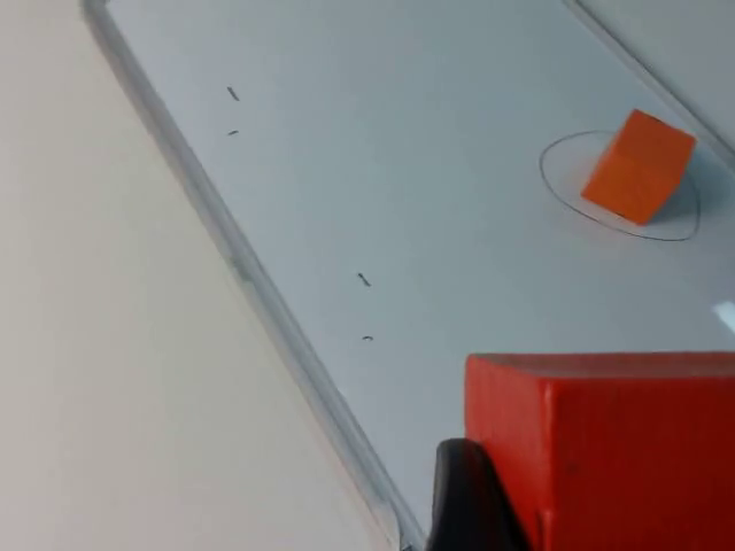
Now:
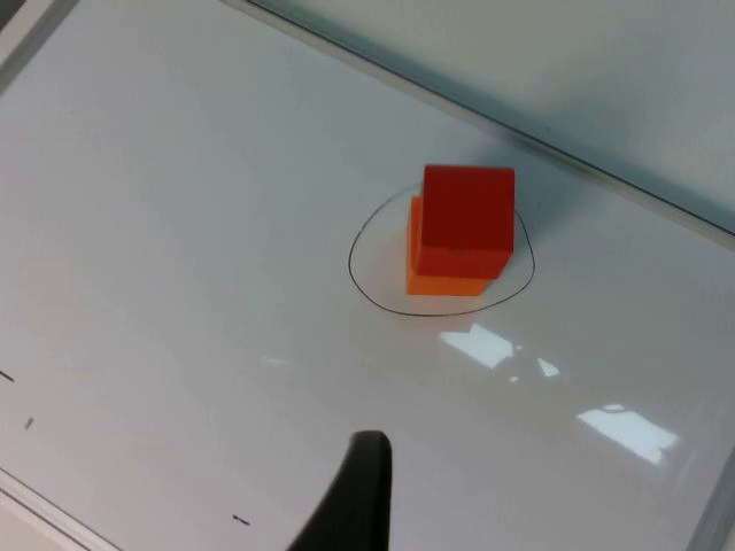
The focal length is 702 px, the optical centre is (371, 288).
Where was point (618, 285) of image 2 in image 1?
[718, 261]
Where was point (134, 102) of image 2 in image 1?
out of view
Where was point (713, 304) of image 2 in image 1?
out of view
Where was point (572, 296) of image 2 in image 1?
[664, 259]
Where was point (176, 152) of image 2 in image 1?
out of view
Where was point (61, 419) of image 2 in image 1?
[63, 231]
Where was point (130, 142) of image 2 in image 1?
out of view
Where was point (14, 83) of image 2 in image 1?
out of view
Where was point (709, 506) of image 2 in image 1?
out of view
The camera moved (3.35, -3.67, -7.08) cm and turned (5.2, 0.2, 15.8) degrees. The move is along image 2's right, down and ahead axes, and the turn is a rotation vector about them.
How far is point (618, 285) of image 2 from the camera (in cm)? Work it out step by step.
Same point in image 1: (718, 261)
Lens distortion: small
With the camera's turn undone = (718, 261) rotated by (-5.2, -0.2, -15.8) degrees = (701, 231)
Parallax in x = 701 − 618 = 83 px
Pixels from centre = 701 − 371 = 330 px
Depth = (focal length × move right − pixels from centre × move ahead) ÷ parallax = (702 × 3.35 − 330 × (-7.08)) ÷ 83 = (2351.7 − (-2336.4)) ÷ 83 = 4688.1 ÷ 83 = 56.5 cm
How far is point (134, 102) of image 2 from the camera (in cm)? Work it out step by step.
Same point in image 1: out of view, so can't triangulate
Depth ≈ 62.0 cm
